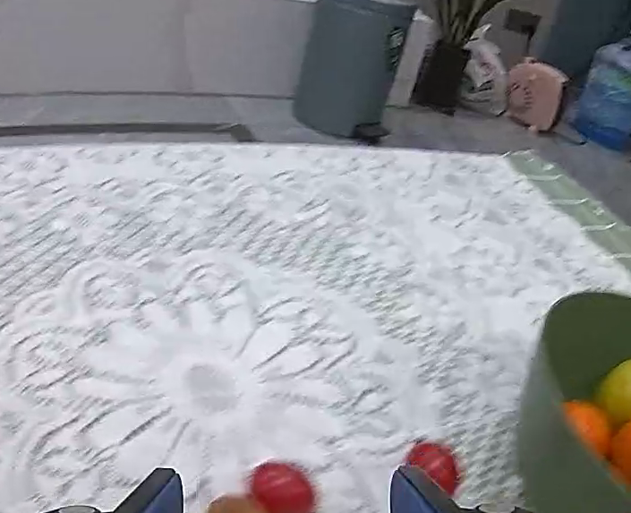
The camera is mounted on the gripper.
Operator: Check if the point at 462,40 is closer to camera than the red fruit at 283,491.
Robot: no
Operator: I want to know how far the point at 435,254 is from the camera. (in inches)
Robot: 21.1
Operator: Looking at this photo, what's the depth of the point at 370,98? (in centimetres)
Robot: 175.7
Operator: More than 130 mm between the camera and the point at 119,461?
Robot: yes
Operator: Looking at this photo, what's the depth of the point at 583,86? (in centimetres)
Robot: 264.5
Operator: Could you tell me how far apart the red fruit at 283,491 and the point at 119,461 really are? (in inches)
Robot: 3.2
